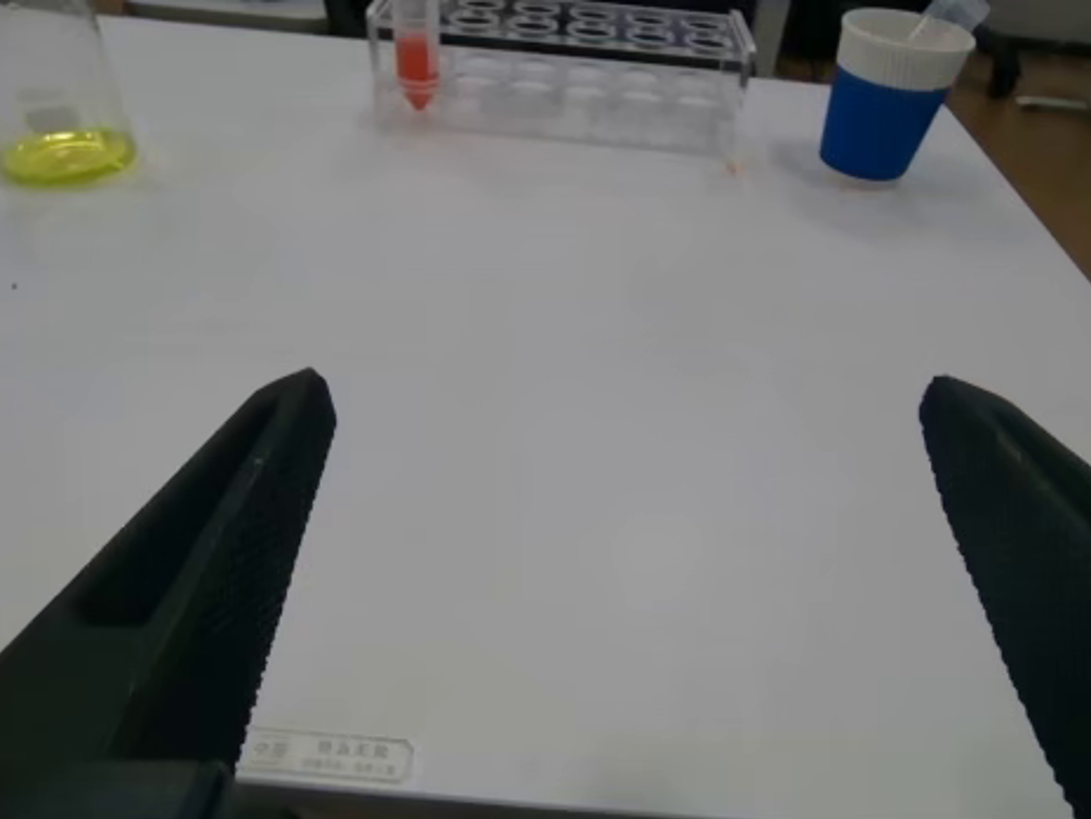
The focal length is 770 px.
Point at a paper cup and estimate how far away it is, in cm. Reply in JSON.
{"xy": [897, 74], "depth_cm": 44.4}
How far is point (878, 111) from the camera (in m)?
0.46
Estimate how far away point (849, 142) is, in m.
0.49
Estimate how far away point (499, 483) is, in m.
0.29
